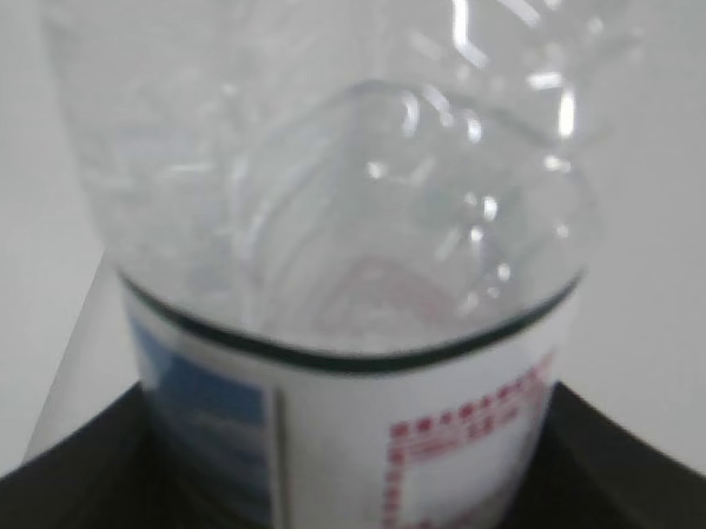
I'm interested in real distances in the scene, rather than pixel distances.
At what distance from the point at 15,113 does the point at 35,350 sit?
0.577 ft

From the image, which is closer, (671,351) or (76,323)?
(671,351)

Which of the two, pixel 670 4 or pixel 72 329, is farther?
pixel 72 329

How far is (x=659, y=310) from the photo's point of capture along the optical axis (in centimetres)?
31.3

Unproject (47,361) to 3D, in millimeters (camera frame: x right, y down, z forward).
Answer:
(-239, 75, 457)

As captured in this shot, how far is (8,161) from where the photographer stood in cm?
39.4

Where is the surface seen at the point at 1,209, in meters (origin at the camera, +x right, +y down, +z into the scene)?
(-0.239, -0.038, 0.393)

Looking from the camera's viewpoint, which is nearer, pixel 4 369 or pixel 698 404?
pixel 698 404

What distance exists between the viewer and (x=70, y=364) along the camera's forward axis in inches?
18.29

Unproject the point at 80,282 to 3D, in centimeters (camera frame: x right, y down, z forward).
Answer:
(-22.9, 1.5, 48.8)

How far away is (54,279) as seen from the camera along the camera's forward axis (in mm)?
456

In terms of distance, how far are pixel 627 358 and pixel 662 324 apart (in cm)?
2.6

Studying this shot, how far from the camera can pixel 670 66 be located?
1.149 ft

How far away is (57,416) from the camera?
1.475 feet

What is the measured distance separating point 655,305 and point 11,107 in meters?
0.422

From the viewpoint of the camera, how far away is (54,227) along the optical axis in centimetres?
44.9

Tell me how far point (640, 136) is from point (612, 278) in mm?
91

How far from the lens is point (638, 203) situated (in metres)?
0.332

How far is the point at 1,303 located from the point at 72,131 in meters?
0.144

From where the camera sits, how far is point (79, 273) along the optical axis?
0.485 meters

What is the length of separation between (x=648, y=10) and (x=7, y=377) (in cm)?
50.0
